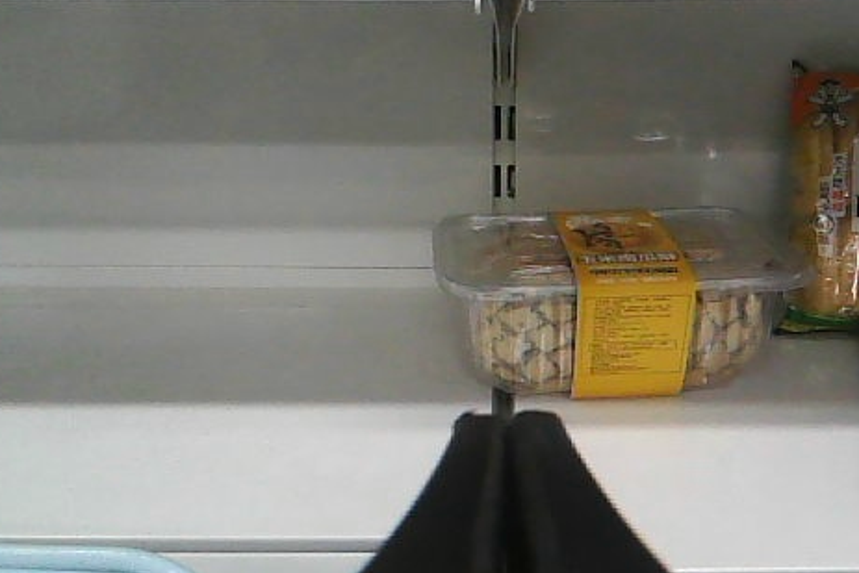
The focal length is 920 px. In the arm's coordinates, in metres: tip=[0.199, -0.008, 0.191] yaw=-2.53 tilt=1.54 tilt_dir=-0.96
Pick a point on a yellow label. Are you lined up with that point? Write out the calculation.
Yellow label: pixel (637, 280)
Where the gripper would land if it went straight down: below the image
Error right in the image ≈ 0.085 m
Error up in the image ≈ 0.401 m
Image right, in the arm's axes = (cos(yaw), sin(yaw)) = (cos(-2.53), sin(-2.53)) = (-0.819, -0.574)
Image up, in the arm's axes = (-sin(yaw), cos(yaw)) = (0.574, -0.819)
Move = error right × image right + error up × image up = 0.085 × (-0.819, -0.574) + 0.401 × (0.574, -0.819) = (0.161, -0.377) m
New position = tip + move = (0.199, -0.008) + (0.161, -0.377) = (0.360, -0.385) m
Distance to move = √(0.161² + (-0.377)²) = 0.410 m
Lined up (within 0.02 m)? 0.410 ≥ 0.02, so no
